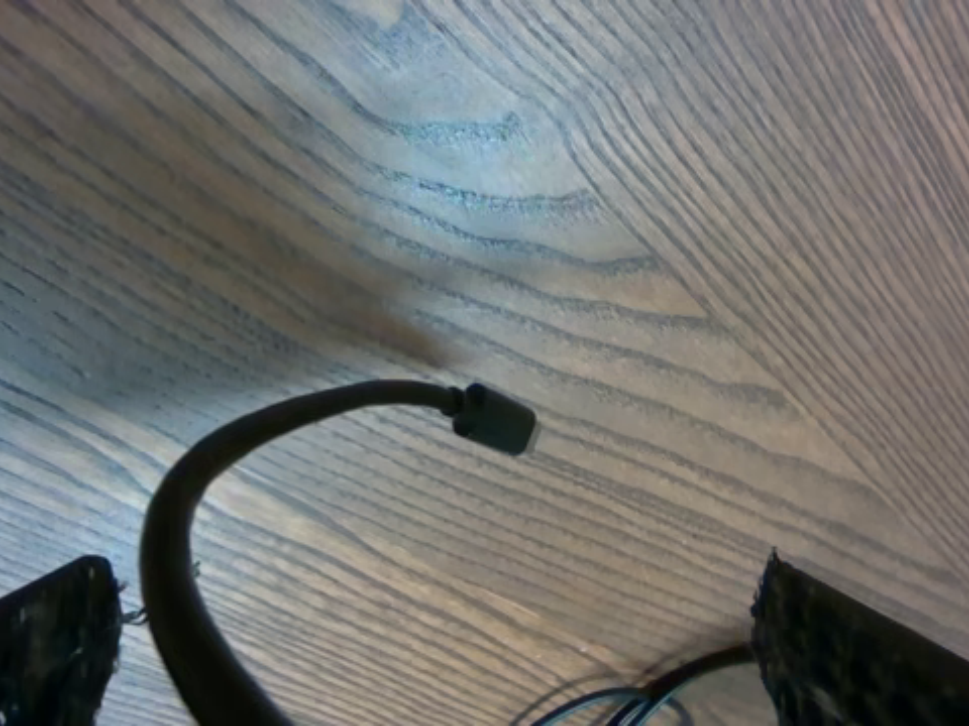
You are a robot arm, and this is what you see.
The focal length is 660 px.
Input: remaining fingertip advance to the black plug?
Output: Roughly 102 mm
Input: what's the side-to-side gap from the fingers to the black plug
Output: Right: 16 mm
